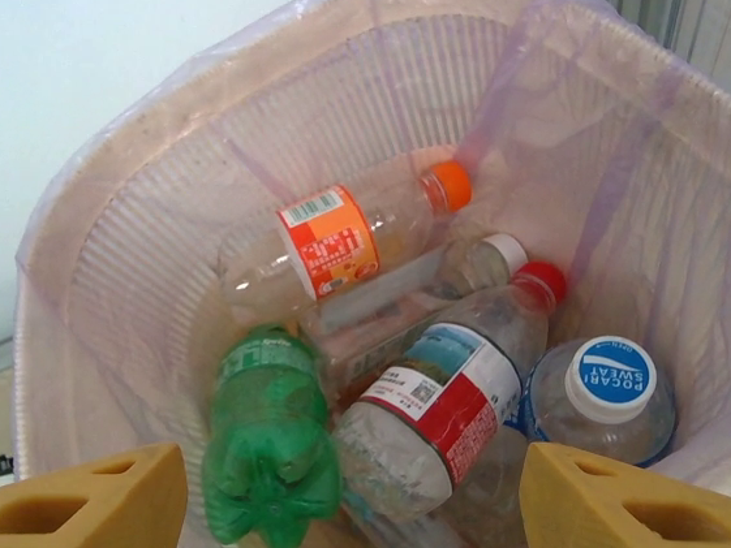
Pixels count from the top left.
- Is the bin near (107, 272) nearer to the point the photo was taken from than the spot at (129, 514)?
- no
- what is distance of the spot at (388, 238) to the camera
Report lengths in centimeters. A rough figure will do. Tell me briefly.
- Around 31cm.
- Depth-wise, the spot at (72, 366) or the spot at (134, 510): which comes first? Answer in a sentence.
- That would be the spot at (134, 510).
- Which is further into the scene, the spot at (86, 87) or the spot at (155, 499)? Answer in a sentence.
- The spot at (86, 87) is the farther one.
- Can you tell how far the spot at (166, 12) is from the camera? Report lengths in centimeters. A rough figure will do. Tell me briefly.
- 44cm from the camera.
